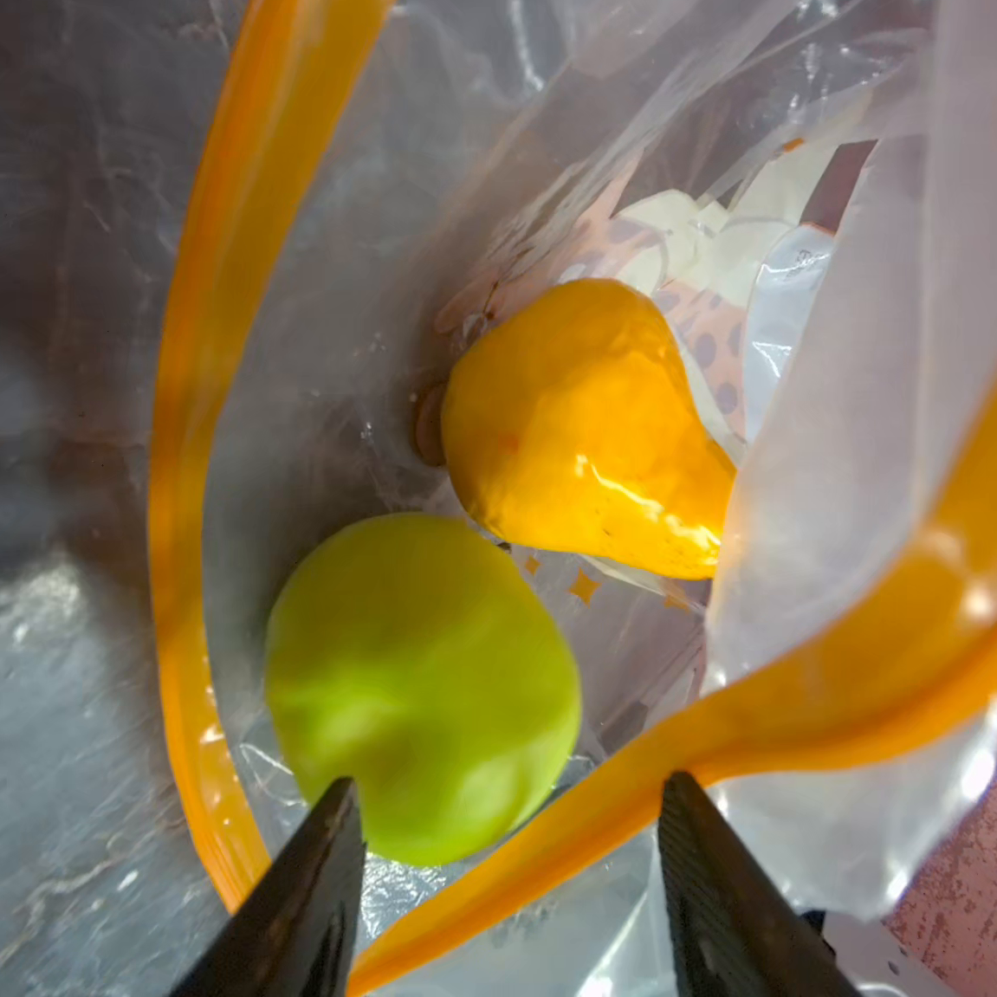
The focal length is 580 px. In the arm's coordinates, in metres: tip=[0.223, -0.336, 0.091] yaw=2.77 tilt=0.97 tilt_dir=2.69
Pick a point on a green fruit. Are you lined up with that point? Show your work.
Green fruit: pixel (421, 677)
Spot straight below the gripper: (304, 655)
Offset right in the picture ≈ 0.013 m
Offset up in the picture ≈ -0.005 m
Picture right, in the arm's axes = (cos(yaw), sin(yaw)) = (cos(2.77), sin(2.77)) = (-0.932, 0.363)
Picture up, in the arm's axes = (-sin(yaw), cos(yaw)) = (-0.363, -0.932)
Move = offset right × picture right + offset up × picture up = 0.013 × (-0.932, 0.363) + (-0.005) × (-0.363, -0.932) = (-0.010, 0.009) m
New position = tip + move = (0.223, -0.336) + (-0.010, 0.009) = (0.213, -0.327) m
Distance to move = √((-0.010)² + 0.009²) = 0.013 m
Lined up (within 0.02 m)? 0.013 < 0.02, so yes
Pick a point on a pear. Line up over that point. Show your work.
Pear: pixel (578, 424)
Spot straight below the gripper: (304, 655)
Offset right in the picture ≈ 0.071 m
Offset up in the picture ≈ 0.027 m
Picture right, in the arm's axes = (cos(yaw), sin(yaw)) = (cos(2.77), sin(2.77)) = (-0.932, 0.363)
Picture up, in the arm's axes = (-sin(yaw), cos(yaw)) = (-0.363, -0.932)
Move = offset right × picture right + offset up × picture up = 0.071 × (-0.932, 0.363) + 0.027 × (-0.363, -0.932) = (-0.076, 0.001) m
New position = tip + move = (0.223, -0.336) + (-0.076, 0.001) = (0.147, -0.335) m
Distance to move = √((-0.076)² + 0.001²) = 0.076 m
Lined up before the move (within 0.02 m)? 0.076 ≥ 0.02, so no
